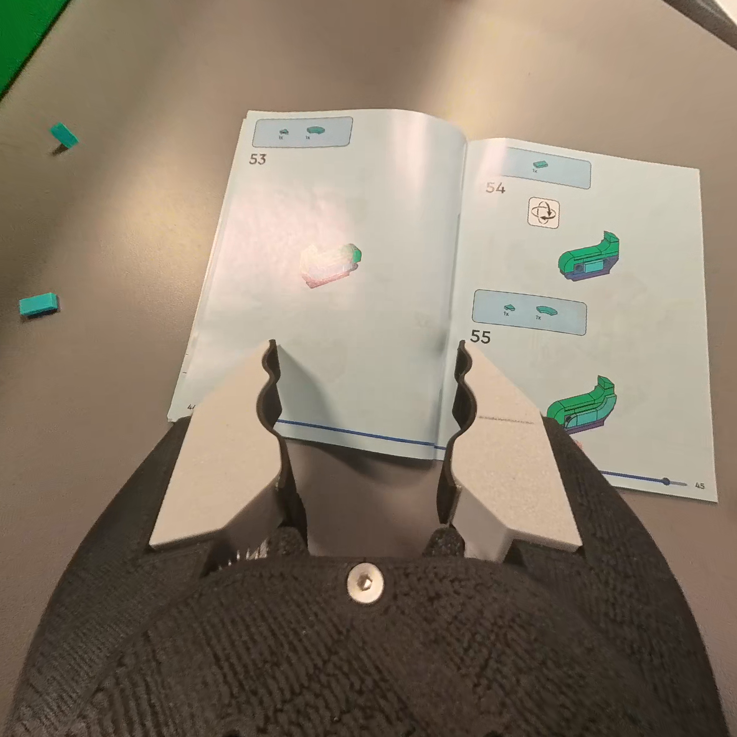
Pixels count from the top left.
The surface at <237, 402> sits 9.5cm from the camera.
Looking through the camera, the surface at <339, 28> is about 18.6cm away.
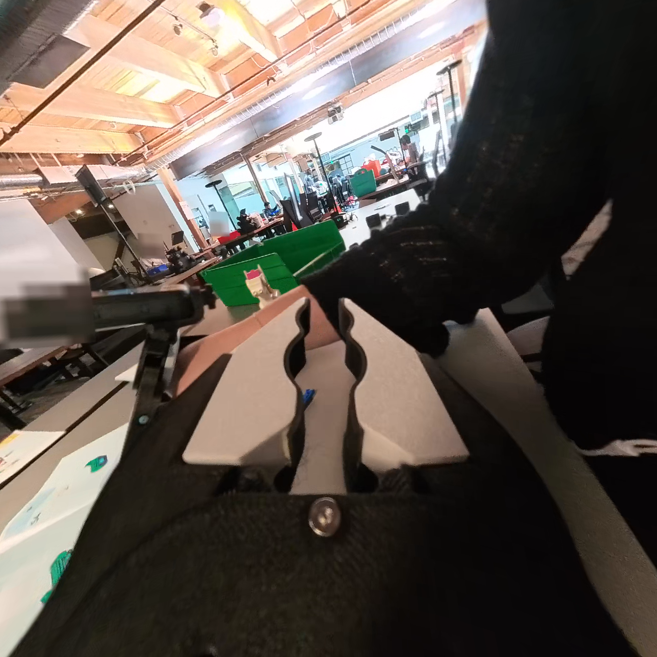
The surface at <397, 166> sits 466.4cm from the camera.
Looking through the camera, the surface at <39, 100> is about 350.3cm away.
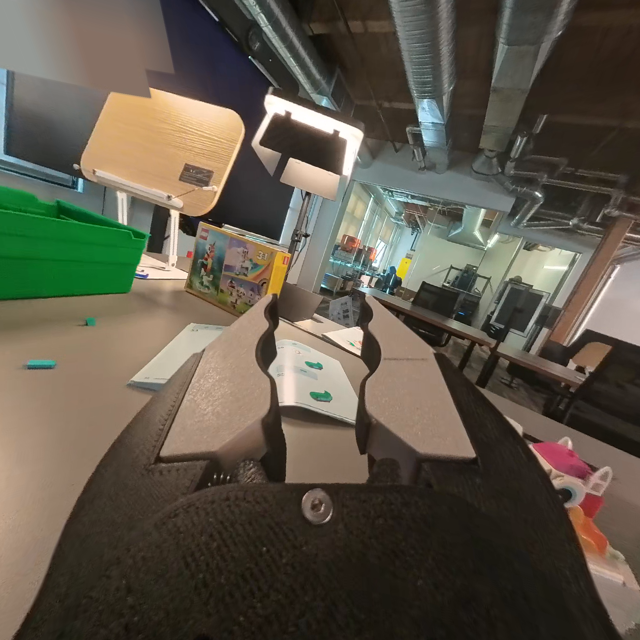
The surface at <61, 238> sits 32.3cm from the camera.
Looking through the camera, the surface at <373, 336> is about 10.2cm away.
